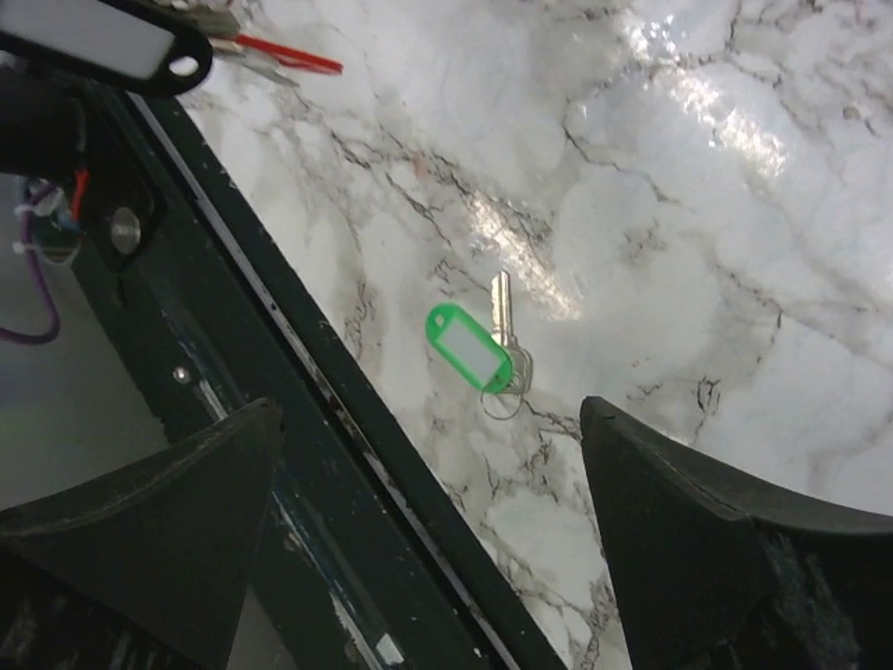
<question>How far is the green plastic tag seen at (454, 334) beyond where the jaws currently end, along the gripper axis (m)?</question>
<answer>0.081 metres</answer>
